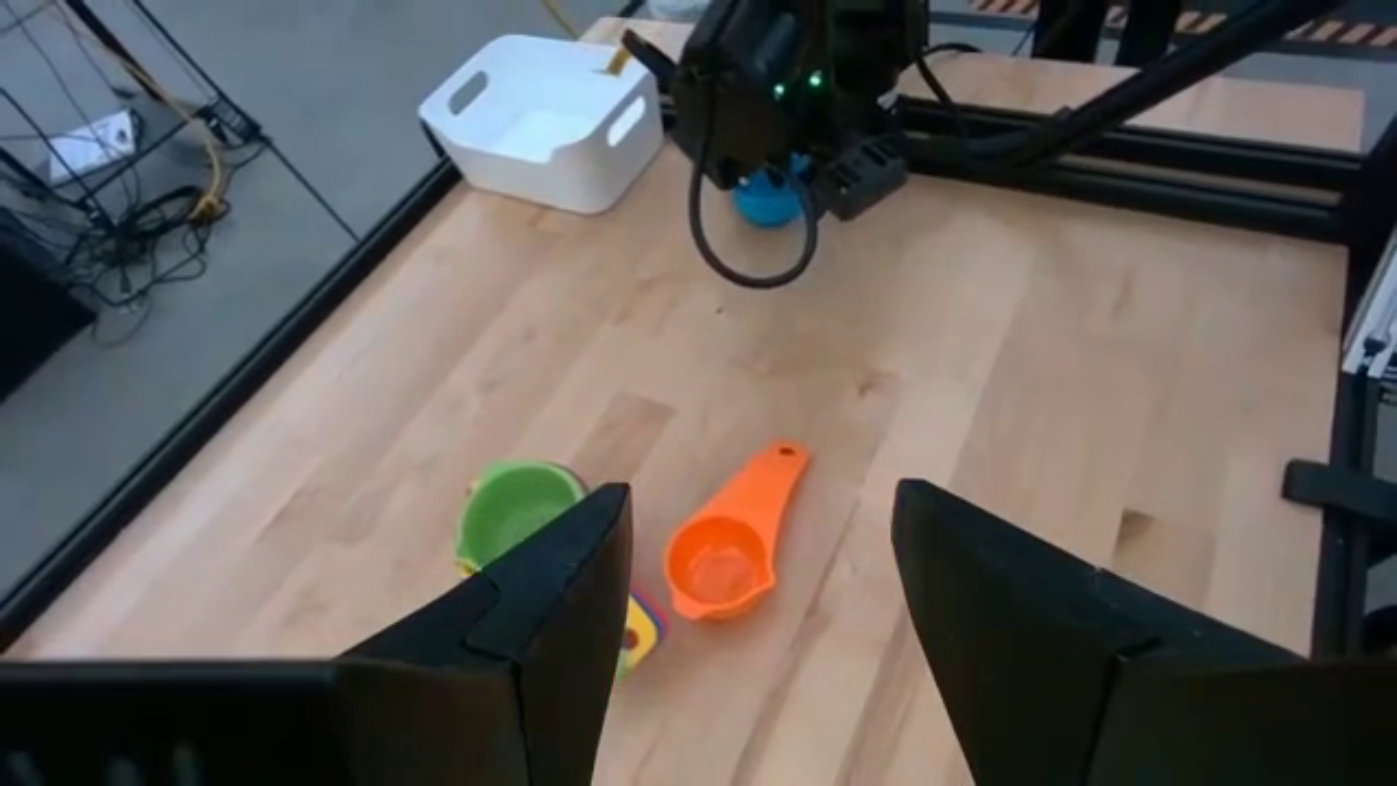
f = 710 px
Operator: What's the depth to the orange cup?
Robot: 424 millimeters
Operator: Determine whether the orange cup is wider than 100 millimeters. Yes or no?
Robot: no
